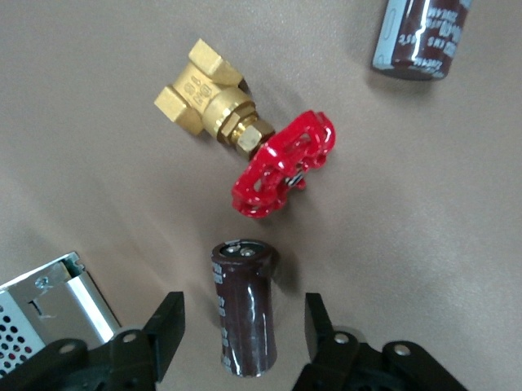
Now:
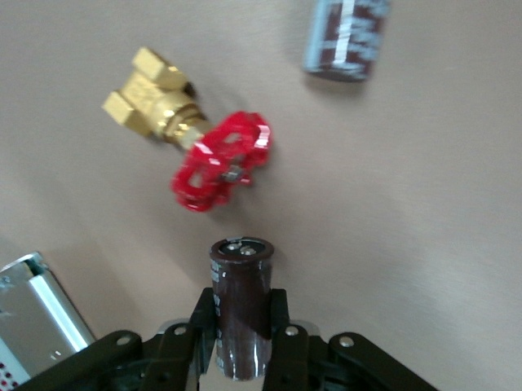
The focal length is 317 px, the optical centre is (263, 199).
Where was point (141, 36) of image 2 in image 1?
[192, 28]
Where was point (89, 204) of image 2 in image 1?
[129, 203]
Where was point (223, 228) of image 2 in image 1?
[270, 233]
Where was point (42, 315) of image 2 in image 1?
[79, 317]
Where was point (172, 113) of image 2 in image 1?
[229, 111]
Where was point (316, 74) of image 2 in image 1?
[384, 72]
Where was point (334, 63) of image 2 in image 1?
[413, 59]
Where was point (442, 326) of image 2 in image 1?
[502, 345]
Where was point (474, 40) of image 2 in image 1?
out of view
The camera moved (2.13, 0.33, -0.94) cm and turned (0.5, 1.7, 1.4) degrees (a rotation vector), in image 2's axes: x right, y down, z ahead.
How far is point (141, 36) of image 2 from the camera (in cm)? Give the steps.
Match in image 1: (192, 28)
Lens distortion: small
Corrected for the turn = (192, 28) rotated by (-0.5, -1.7, -1.4) degrees = (178, 32)
Shift in x = 178 − 141 = 37 px
Pixels from centre = 178 − 263 = -85 px
Depth = (focal length × move right − pixels from centre × move ahead) ÷ shift = (317 × 2.13 − (-85) × (-0.94)) ÷ 37 = (675.21 − 79.9) ÷ 37 = 595.31 ÷ 37 = 16.1 cm
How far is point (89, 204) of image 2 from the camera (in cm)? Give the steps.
Match in image 1: (129, 203)
Lens distortion: small
Corrected for the turn = (129, 203) rotated by (-0.5, -1.7, -1.4) degrees = (118, 209)
Shift in x = 118 − 89 = 29 px
Pixels from centre = 118 − 263 = -145 px
Depth = (focal length × move right − pixels from centre × move ahead) ÷ shift = (317 × 2.13 − (-145) × (-0.94)) ÷ 29 = (675.21 − 136.3) ÷ 29 = 538.91 ÷ 29 = 18.6 cm
